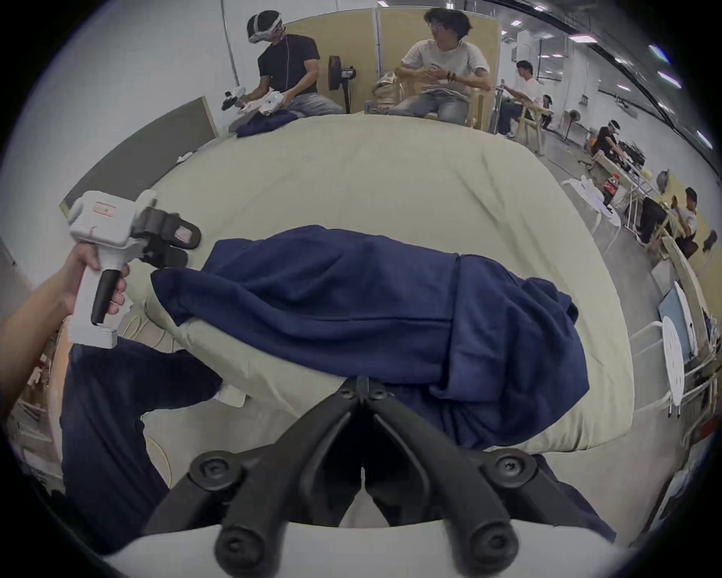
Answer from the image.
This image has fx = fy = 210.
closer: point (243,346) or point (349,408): Point (349,408).
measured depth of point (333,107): 91.2 centimetres.
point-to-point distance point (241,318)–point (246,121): 160.5 centimetres.
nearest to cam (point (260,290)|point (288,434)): Point (288,434).
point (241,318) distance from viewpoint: 23.3 centimetres.
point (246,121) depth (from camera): 105.3 centimetres.
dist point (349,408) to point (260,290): 19.7 centimetres.
